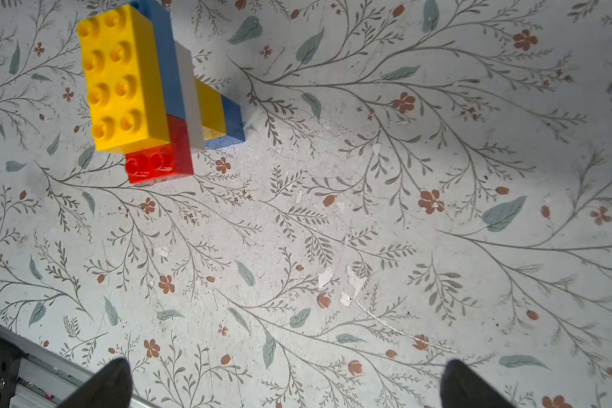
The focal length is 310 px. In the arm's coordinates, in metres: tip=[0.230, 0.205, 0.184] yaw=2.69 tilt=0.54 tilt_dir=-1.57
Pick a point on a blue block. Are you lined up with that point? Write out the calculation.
Blue block: pixel (145, 4)
Going straight down, the gripper lands at: (343, 265)
Offset right in the picture ≈ -0.097 m
Offset up in the picture ≈ 0.150 m
Picture right, in the arm's axes = (cos(yaw), sin(yaw)) = (cos(2.69), sin(2.69)) = (-0.900, 0.436)
Picture up, in the arm's axes = (-sin(yaw), cos(yaw)) = (-0.436, -0.900)
Move = offset right × picture right + offset up × picture up = -0.097 × (-0.900, 0.436) + 0.150 × (-0.436, -0.900) = (0.022, -0.177) m
Target = tip + move = (0.230, 0.205) + (0.022, -0.177) = (0.252, 0.028) m
Length of the move = √(0.022² + (-0.177)²) = 0.178 m
Lined up (within 0.02 m)? 0.178 ≥ 0.02, so no
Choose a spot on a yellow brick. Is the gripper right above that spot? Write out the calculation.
Yellow brick: pixel (129, 127)
Going straight down, the gripper lands at: (343, 265)
Offset right in the picture ≈ -0.092 m
Offset up in the picture ≈ 0.083 m
Picture right, in the arm's axes = (cos(yaw), sin(yaw)) = (cos(2.69), sin(2.69)) = (-0.900, 0.436)
Picture up, in the arm's axes = (-sin(yaw), cos(yaw)) = (-0.436, -0.900)
Move = offset right × picture right + offset up × picture up = -0.092 × (-0.900, 0.436) + 0.083 × (-0.436, -0.900) = (0.047, -0.115) m
Target = tip + move = (0.230, 0.205) + (0.047, -0.115) = (0.277, 0.090) m
Length of the move = √(0.047² + (-0.115)²) = 0.124 m
Lined up (within 0.02 m)? 0.124 ≥ 0.02, so no
